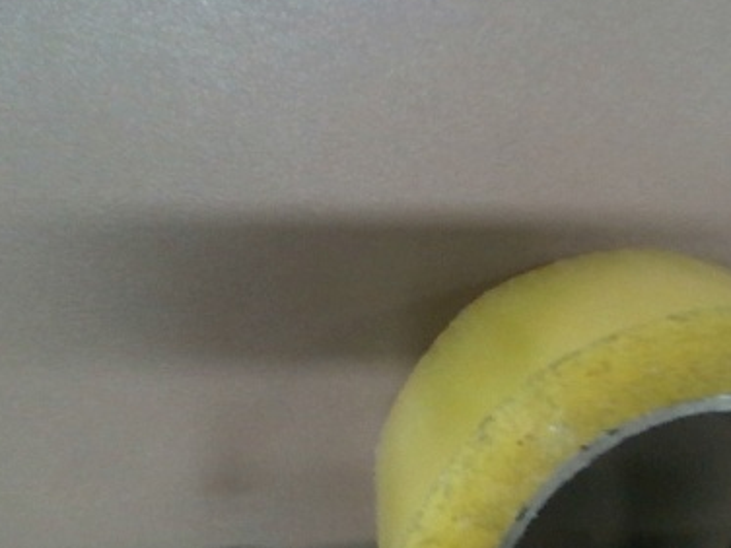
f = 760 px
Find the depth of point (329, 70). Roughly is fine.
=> I'd say 14 centimetres.
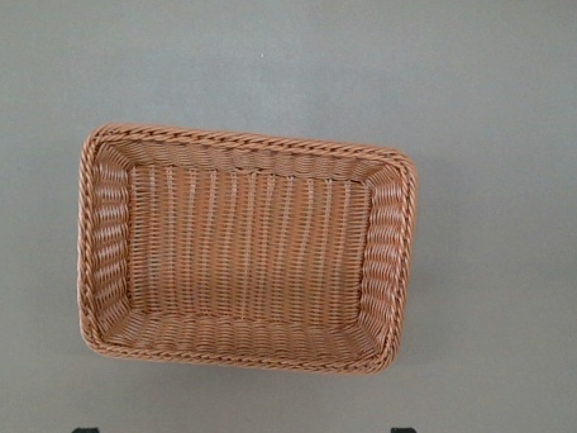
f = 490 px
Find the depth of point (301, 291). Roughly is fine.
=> I'd say 57 centimetres.
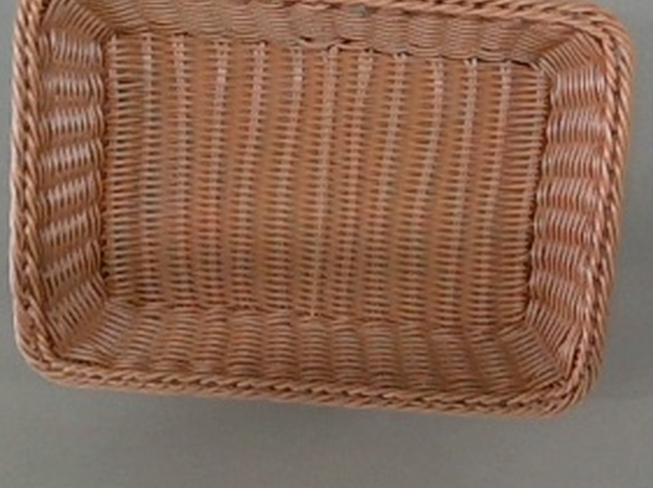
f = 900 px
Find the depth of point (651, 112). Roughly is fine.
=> I'd say 55 centimetres.
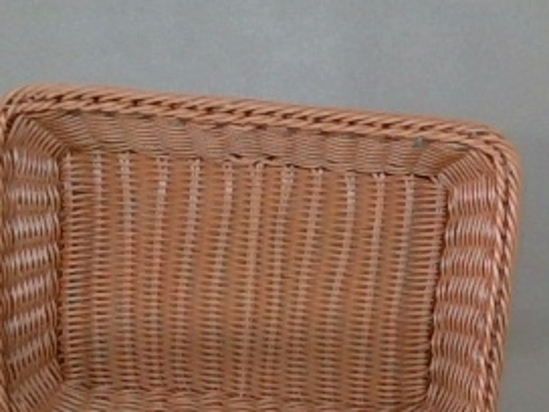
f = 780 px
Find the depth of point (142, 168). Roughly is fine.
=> I'd say 56 centimetres.
